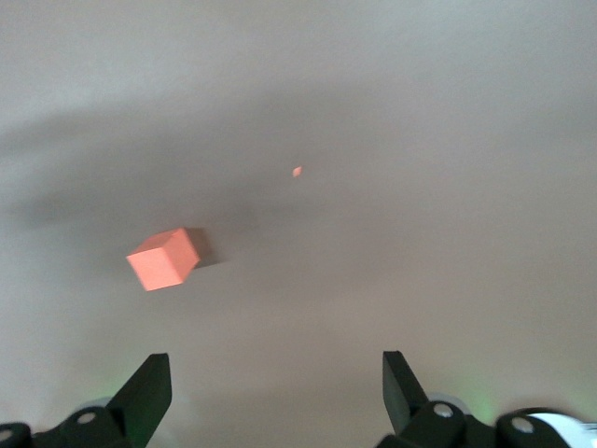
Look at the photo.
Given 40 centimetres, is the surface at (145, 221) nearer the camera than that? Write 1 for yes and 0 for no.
0
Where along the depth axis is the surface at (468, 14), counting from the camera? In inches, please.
Relative to the camera, the surface at (468, 14) sits at a depth of 14.3 inches.
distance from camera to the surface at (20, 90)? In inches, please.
The camera is separated from the surface at (20, 90) by 18.8 inches.
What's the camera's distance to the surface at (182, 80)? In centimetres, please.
The camera sees the surface at (182, 80) at a depth of 44.0 centimetres.
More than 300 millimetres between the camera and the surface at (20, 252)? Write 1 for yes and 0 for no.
1
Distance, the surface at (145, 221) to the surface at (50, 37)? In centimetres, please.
Measured point to point, the surface at (145, 221) and the surface at (50, 37) are 25.7 centimetres apart.
